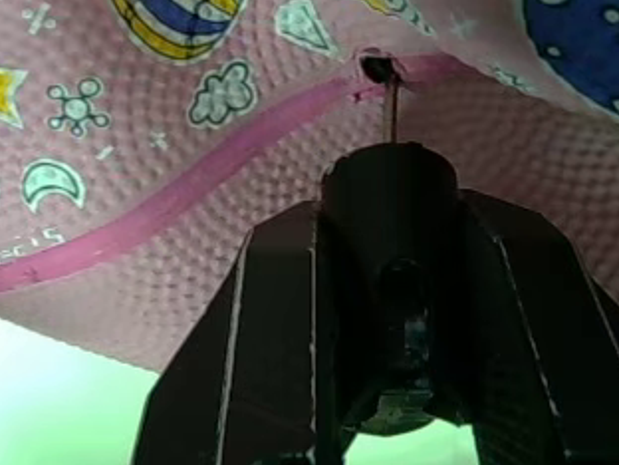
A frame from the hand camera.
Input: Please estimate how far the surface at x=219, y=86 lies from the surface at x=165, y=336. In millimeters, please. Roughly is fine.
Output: 40 millimetres
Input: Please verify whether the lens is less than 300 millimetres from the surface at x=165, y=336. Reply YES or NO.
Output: YES
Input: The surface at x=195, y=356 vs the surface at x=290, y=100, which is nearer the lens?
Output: The surface at x=195, y=356
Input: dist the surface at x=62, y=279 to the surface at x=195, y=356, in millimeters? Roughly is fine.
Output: 56 millimetres
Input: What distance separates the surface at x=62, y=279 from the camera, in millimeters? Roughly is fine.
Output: 119 millimetres
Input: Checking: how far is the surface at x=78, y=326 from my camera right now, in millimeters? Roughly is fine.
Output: 125 millimetres
